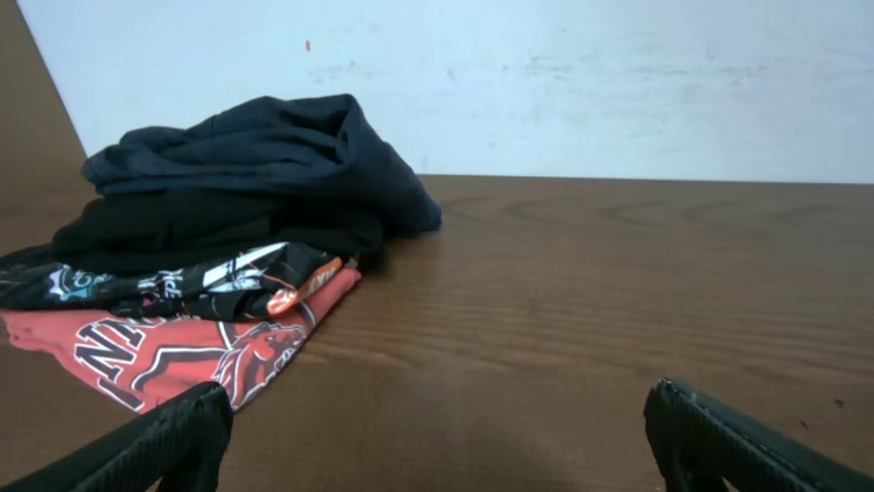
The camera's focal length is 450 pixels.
- find the forward offset of the cloth at 141,360 from the fingertips along the gripper's axis
A rough figure will do. Reply in plain English.
- Measured along the approach axis, the fingertips are short of the cloth at 141,360 by 15cm.
- Left or right of the gripper: the cloth at 141,360? Reply in plain English.
- To line up with the cloth at 141,360, the gripper must shift left.
